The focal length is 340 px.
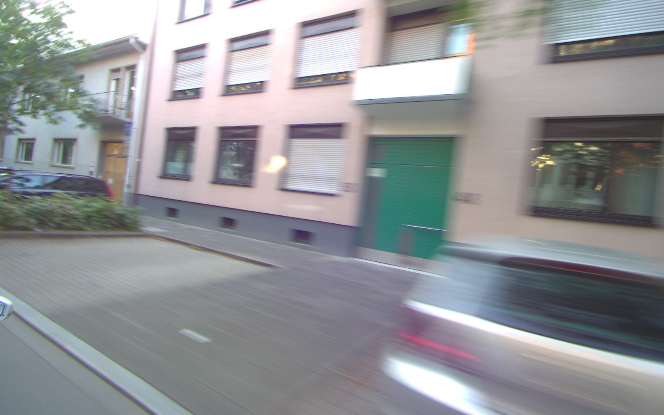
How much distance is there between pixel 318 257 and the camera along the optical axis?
8943mm

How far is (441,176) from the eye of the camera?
27.1 ft

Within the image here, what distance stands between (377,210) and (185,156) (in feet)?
27.3

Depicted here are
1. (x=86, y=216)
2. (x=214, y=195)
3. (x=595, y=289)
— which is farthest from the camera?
(x=214, y=195)

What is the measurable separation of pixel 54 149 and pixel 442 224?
22.2 meters

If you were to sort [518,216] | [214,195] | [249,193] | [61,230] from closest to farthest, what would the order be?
[518,216] < [61,230] < [249,193] < [214,195]

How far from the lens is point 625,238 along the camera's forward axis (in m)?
6.20

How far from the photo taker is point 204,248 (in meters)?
8.73

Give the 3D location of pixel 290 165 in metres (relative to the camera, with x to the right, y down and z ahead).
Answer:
(-1.33, -1.53, 10.49)

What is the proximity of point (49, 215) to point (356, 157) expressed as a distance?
304 inches

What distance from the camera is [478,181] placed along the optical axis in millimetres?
7510

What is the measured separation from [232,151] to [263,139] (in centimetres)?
270

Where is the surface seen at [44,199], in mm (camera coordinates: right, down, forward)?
(-7425, -439, 8760)

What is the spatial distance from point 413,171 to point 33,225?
9002mm

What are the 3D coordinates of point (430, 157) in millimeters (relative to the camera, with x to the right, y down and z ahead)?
(2381, -1418, 8411)

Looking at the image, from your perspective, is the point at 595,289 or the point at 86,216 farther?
the point at 86,216

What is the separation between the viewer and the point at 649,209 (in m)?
6.44

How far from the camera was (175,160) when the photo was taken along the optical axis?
46.9 feet

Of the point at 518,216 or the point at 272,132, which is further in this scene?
the point at 272,132

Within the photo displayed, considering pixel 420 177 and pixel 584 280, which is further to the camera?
pixel 420 177

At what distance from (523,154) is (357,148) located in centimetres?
392

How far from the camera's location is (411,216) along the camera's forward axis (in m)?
8.62

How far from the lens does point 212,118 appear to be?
40.3ft
